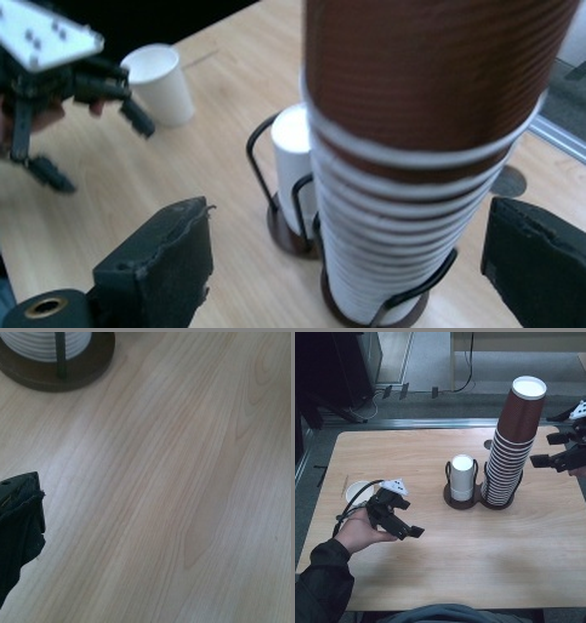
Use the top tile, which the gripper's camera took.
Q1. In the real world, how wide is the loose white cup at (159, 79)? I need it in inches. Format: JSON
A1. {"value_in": 2.5}

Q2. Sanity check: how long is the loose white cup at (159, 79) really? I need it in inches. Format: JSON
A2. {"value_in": 4.3}

